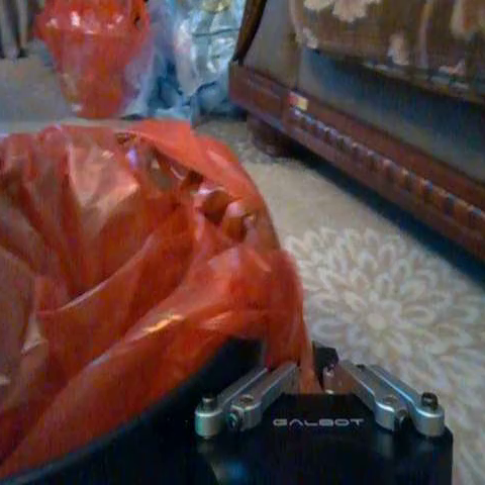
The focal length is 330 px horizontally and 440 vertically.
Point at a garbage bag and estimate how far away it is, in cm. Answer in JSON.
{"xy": [97, 39], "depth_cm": 90.5}
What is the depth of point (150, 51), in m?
0.963
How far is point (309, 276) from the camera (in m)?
0.595
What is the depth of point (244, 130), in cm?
105.0
